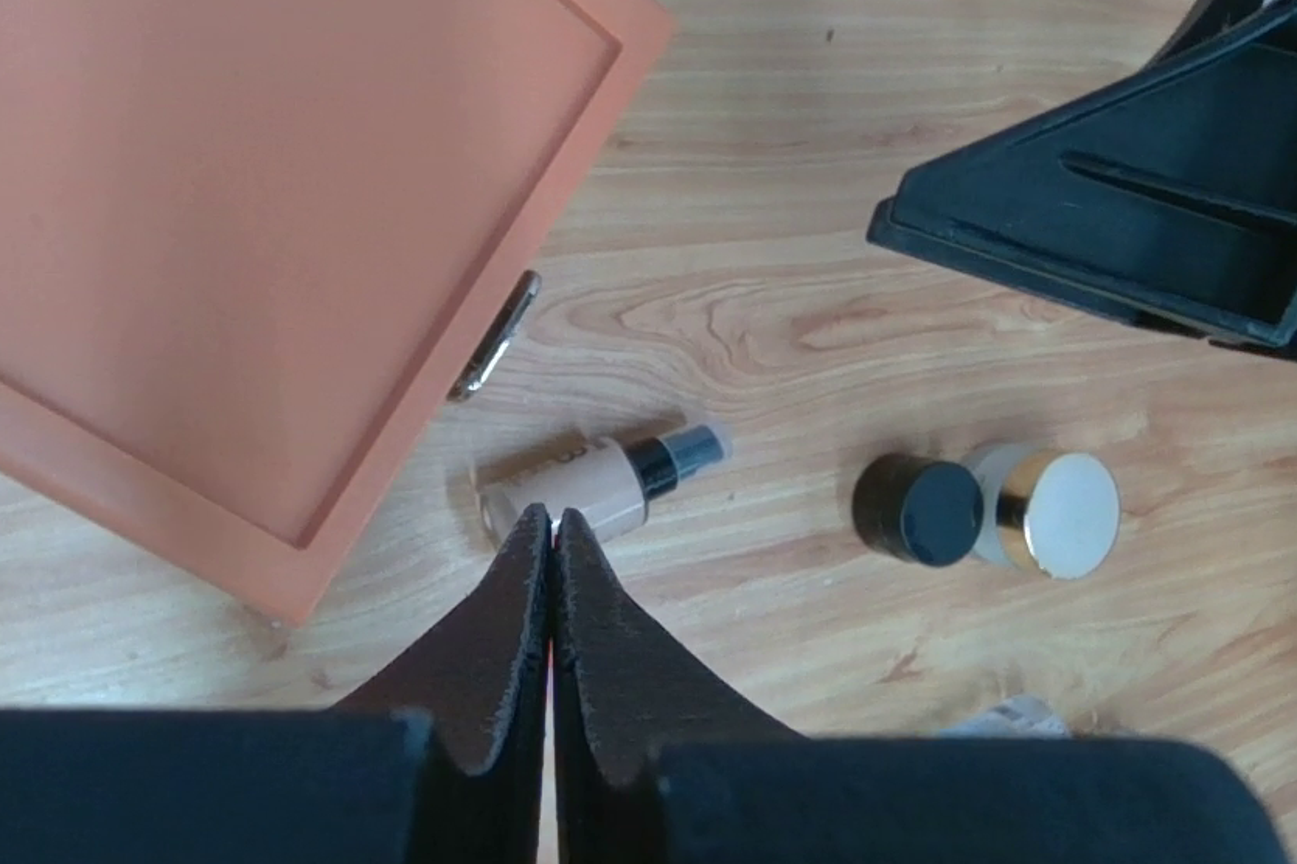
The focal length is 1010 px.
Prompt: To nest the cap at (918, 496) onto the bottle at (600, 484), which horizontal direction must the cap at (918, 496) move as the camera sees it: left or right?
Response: Left.

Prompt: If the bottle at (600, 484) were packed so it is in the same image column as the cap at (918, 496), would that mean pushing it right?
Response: Yes.

